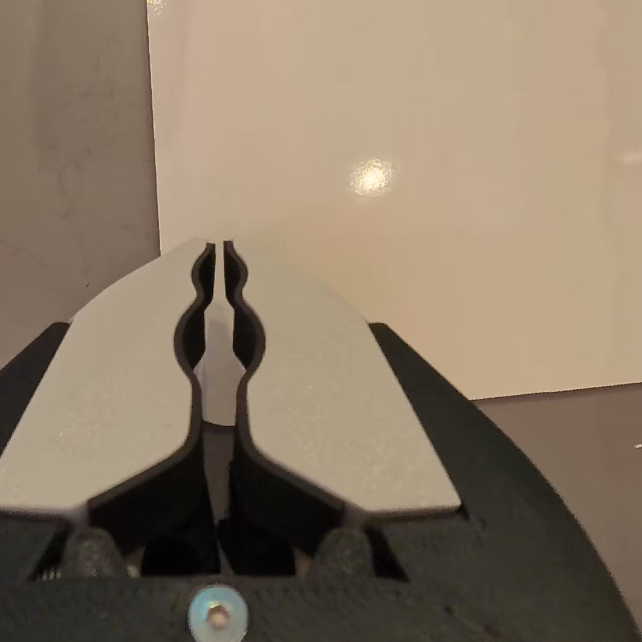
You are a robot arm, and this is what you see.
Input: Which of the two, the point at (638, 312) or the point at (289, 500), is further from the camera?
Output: point at (638, 312)
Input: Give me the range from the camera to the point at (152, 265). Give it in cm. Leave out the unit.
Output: 10.5
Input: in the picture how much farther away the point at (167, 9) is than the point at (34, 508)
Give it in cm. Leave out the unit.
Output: 9.7
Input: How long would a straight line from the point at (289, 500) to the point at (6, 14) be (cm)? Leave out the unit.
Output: 16.9
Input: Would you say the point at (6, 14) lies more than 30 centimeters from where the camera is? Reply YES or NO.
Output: NO
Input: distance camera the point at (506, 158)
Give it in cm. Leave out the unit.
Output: 20.9
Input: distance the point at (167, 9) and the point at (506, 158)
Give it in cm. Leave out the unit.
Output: 14.2
